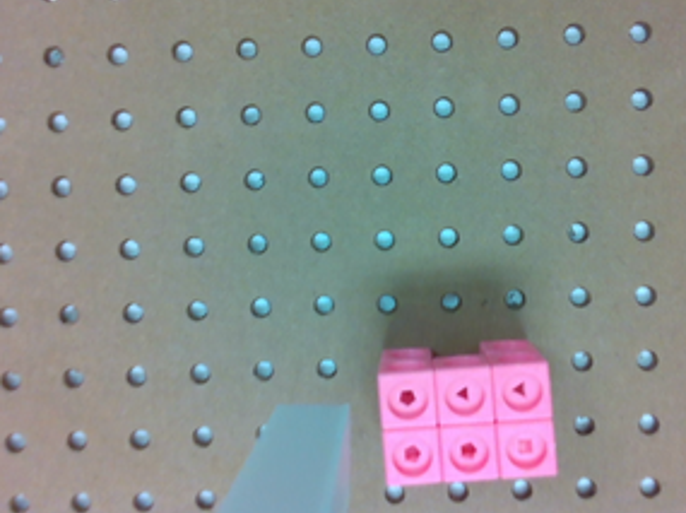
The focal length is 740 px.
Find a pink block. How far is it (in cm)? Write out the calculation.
Pixel: (525, 444)
Edges: (498, 452), (553, 447)
Span in pixels = √((553 - 498)² + (452 - 447)²) = 55 px
Real span ≈ 1.9 cm
Distance = focal length · real span / span in pixels = 740 · 1.9 / 55 = 25.6 cm
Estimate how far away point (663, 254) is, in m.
0.287
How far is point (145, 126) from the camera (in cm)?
28.8
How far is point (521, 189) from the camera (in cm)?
28.6
